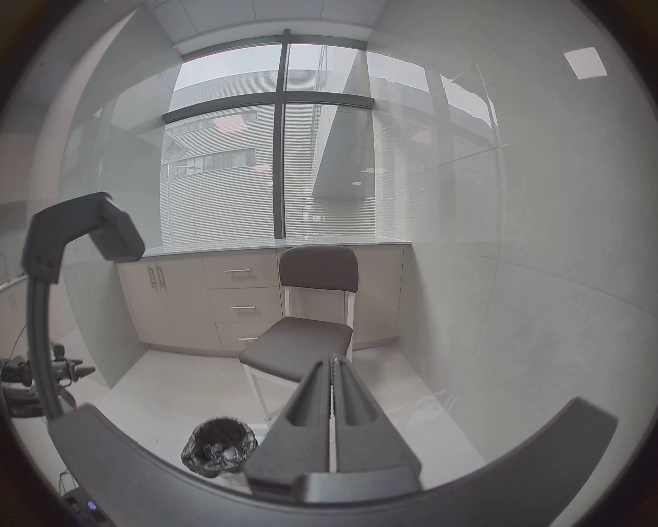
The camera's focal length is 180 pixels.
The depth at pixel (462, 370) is 0.61m.
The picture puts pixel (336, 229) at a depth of 1.47m.
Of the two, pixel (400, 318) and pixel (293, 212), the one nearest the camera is pixel (400, 318).
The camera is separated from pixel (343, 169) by 1.36m.
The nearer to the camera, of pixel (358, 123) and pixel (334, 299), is pixel (334, 299).
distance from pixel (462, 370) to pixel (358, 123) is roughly 1.88m
